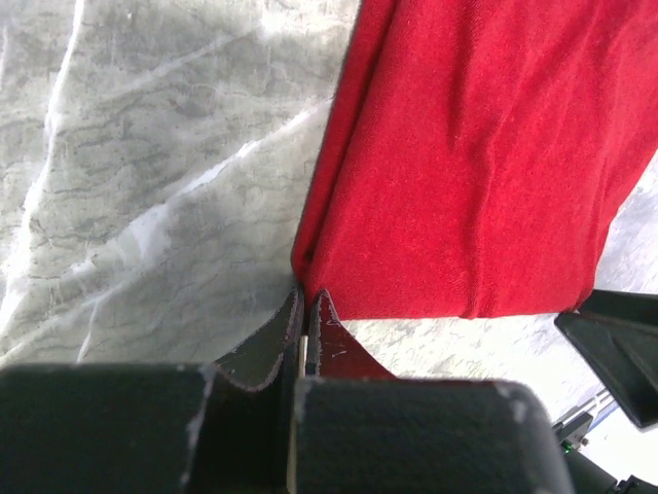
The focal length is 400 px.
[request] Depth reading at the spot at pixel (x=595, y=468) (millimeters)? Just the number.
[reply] 444
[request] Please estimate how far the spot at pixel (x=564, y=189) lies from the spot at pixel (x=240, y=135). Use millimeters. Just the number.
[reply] 195
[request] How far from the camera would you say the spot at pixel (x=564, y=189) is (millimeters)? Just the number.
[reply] 227
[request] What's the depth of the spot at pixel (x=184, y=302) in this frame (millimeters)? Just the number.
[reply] 126
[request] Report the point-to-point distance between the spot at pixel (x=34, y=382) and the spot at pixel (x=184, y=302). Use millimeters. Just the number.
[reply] 96
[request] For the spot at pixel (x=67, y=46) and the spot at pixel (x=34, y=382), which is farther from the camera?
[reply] spot at pixel (x=67, y=46)
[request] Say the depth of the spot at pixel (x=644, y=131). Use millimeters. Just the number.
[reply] 259
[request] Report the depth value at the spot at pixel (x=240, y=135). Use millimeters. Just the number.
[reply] 117
